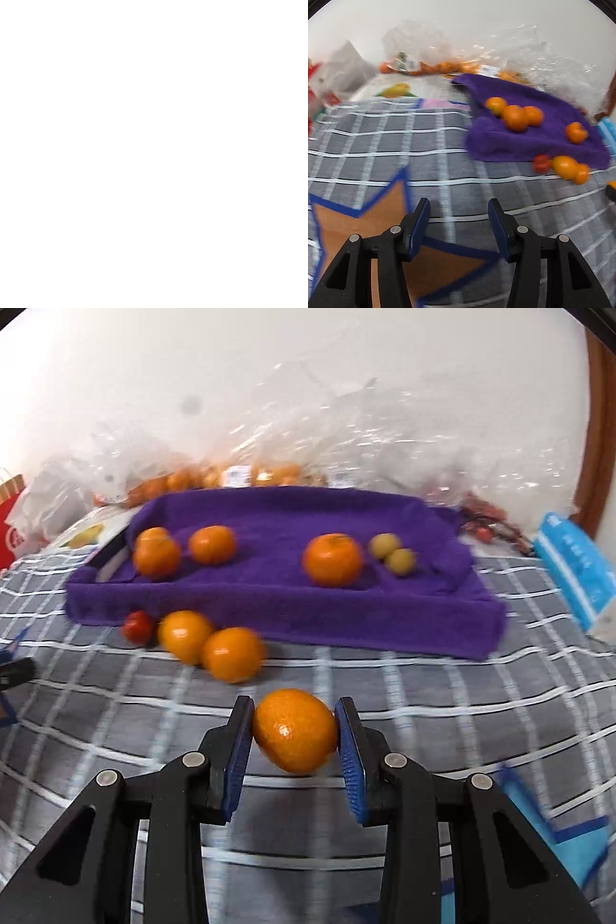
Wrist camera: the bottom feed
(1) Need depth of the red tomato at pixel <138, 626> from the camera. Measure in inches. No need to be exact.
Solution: 7 in
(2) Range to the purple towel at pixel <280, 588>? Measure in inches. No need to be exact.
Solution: 7 in
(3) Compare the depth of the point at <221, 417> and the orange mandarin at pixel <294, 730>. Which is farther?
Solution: the point at <221, 417>
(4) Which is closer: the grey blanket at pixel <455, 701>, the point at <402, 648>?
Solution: the grey blanket at pixel <455, 701>
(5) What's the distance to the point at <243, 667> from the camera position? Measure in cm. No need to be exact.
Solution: 15 cm
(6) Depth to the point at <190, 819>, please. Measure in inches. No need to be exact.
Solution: 2 in
